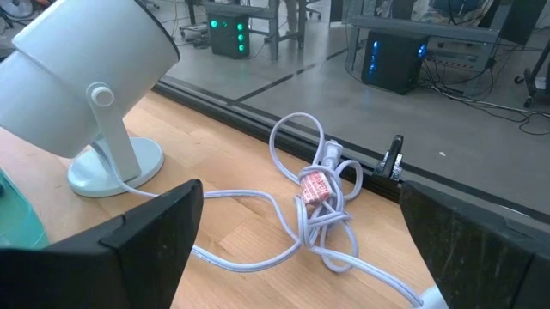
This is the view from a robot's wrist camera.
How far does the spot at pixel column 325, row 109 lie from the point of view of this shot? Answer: 234.2cm or so.
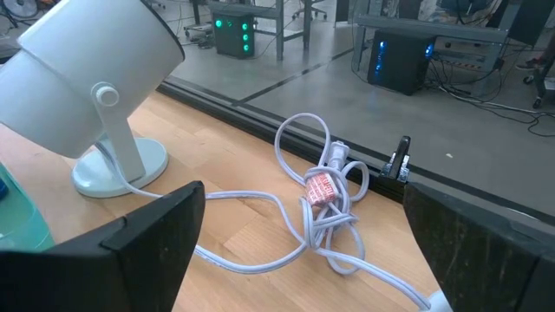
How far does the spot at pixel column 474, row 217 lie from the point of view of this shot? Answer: 7.4cm or so.
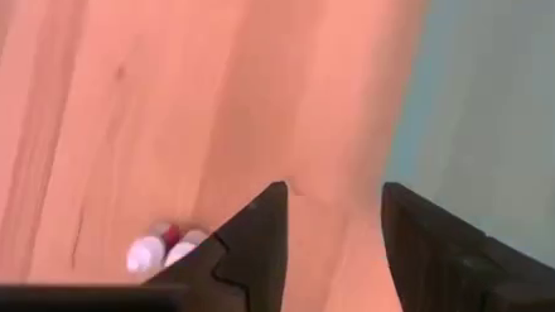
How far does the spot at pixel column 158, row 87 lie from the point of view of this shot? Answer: 24.8cm or so.
